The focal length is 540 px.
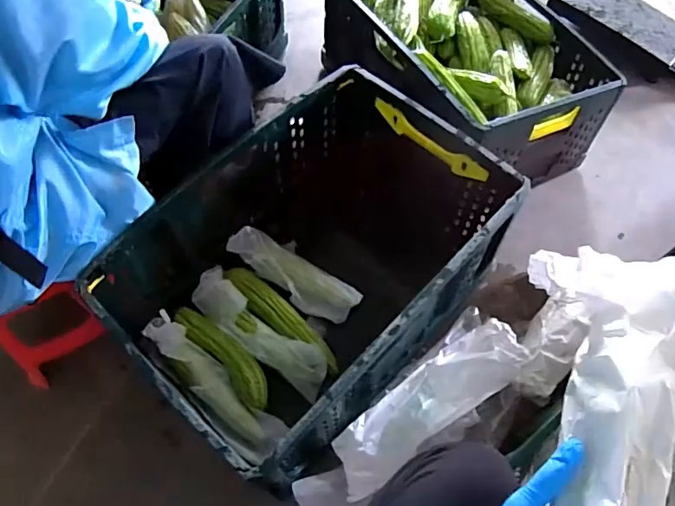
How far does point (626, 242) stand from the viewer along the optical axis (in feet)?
3.56

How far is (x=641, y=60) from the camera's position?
1376 mm

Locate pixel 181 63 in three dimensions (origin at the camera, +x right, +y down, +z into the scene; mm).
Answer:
(-227, -268, 704)

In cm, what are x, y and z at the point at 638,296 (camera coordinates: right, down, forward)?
(25.0, 3.2, 39.4)

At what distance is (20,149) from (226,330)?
18.56 inches

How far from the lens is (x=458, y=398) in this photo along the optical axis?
2.684 feet

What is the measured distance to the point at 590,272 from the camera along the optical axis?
402 millimetres

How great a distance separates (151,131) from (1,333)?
51.4 centimetres

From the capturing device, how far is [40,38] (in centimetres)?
49.5

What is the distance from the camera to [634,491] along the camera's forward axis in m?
0.33

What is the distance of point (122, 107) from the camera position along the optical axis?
688 millimetres

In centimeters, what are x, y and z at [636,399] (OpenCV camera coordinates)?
(22.1, 10.6, 34.3)

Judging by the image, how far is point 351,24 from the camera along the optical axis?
112.1cm

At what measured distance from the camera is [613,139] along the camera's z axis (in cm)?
125.4
